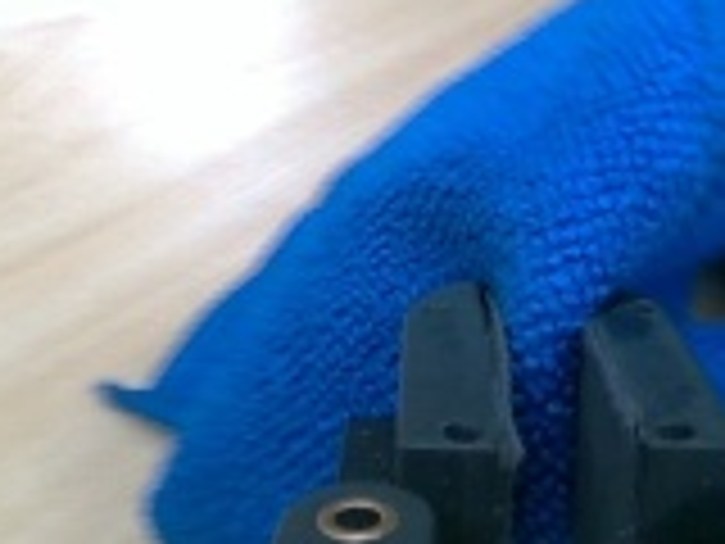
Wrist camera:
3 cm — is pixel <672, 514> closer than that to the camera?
No.
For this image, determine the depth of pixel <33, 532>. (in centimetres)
17.4 cm.
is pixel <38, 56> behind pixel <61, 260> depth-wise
Yes.
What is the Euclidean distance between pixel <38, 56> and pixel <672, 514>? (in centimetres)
23.8 cm.
